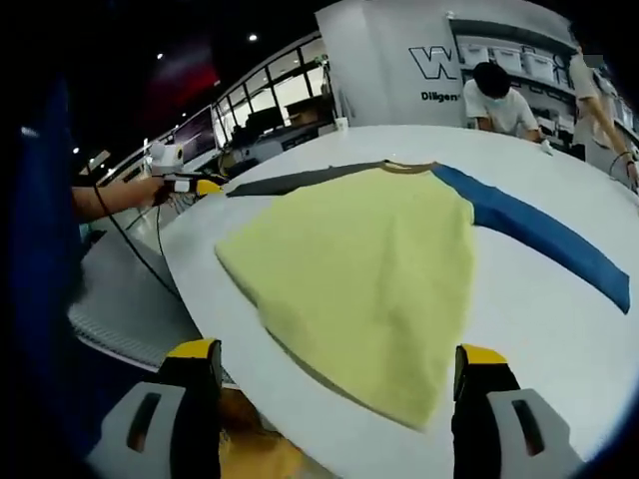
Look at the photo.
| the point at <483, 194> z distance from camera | 10 inches |
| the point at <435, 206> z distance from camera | 11 inches |
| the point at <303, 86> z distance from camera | 122 inches |
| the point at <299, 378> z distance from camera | 6 inches |
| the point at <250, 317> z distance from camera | 8 inches |
